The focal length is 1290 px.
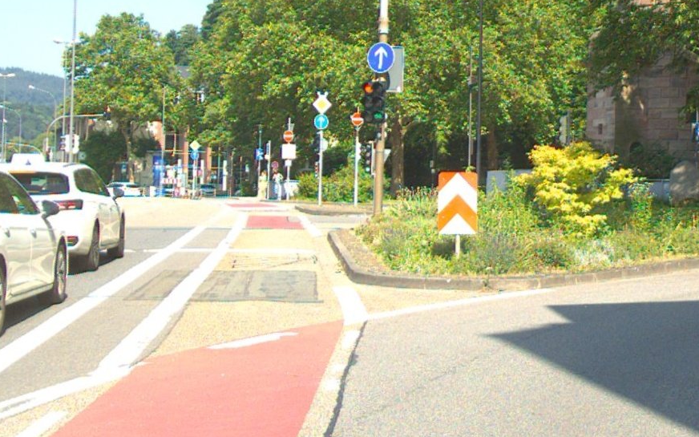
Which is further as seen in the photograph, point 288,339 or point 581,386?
point 288,339

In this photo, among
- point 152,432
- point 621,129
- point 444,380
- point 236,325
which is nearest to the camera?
point 152,432

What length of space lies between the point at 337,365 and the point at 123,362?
1.66 m

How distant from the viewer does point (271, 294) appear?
15.4 metres

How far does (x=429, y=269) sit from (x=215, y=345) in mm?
5862

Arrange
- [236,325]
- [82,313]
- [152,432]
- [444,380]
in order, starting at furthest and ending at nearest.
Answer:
1. [82,313]
2. [236,325]
3. [444,380]
4. [152,432]

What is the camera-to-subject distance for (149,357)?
10.7 meters

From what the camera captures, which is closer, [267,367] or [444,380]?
[444,380]

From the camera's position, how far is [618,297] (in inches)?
577

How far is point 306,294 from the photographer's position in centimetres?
1541

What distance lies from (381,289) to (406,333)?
4.15 m

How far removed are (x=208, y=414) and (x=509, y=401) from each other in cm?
193

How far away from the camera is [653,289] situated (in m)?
15.7

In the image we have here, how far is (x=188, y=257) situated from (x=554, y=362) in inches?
485

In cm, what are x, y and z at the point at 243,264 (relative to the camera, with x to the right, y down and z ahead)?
(-160, 66, 1991)

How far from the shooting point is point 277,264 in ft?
65.6

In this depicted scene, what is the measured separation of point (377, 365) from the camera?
33.0ft

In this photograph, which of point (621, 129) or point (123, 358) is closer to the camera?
point (123, 358)

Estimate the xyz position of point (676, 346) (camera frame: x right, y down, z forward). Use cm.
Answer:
(277, 104, 1082)

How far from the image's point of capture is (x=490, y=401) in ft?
27.9

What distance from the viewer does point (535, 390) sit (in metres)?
8.85

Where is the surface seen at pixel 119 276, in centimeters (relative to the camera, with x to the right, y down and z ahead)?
(-311, 74, 1807)

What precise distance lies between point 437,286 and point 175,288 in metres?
3.19
